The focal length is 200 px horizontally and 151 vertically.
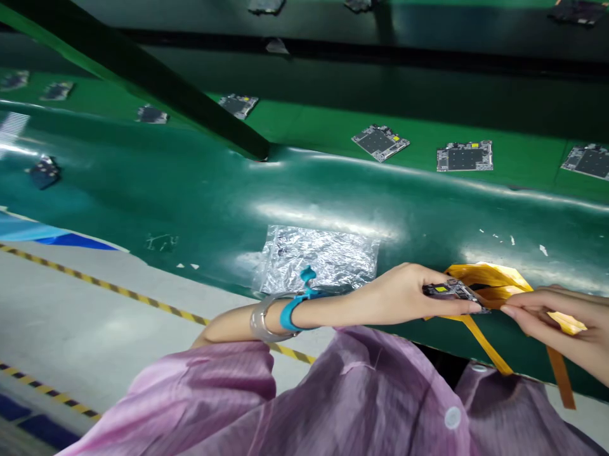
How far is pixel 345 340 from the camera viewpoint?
0.379 meters

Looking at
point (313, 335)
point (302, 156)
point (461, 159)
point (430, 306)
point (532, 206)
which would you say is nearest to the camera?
point (430, 306)

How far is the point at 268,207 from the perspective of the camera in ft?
1.416

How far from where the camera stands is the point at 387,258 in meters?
0.295

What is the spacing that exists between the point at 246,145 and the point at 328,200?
0.573 feet

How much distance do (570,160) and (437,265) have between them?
30.9cm

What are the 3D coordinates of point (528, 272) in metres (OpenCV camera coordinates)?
(0.295, 0.088, 0.179)

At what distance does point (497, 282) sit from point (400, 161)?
301 millimetres

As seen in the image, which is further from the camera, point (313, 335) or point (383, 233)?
point (313, 335)

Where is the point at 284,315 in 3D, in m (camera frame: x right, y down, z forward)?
(-0.018, 0.123, 0.244)

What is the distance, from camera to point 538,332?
0.096 m

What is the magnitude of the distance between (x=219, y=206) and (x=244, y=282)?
20.0 centimetres

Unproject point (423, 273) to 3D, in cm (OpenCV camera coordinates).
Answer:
(10.7, 6.1, 16.8)

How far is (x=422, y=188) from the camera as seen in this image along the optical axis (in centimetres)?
27.5

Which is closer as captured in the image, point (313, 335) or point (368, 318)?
point (368, 318)

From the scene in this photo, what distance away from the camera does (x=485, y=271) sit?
0.682 ft

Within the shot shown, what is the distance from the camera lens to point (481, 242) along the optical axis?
218 millimetres

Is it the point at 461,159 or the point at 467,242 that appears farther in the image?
the point at 461,159

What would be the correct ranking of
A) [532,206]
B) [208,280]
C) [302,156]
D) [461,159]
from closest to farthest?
[532,206], [461,159], [302,156], [208,280]

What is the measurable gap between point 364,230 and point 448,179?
0.177 metres

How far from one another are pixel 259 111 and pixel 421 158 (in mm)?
379

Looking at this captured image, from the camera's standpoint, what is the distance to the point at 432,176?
27.1 cm

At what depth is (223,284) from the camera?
45.8 centimetres
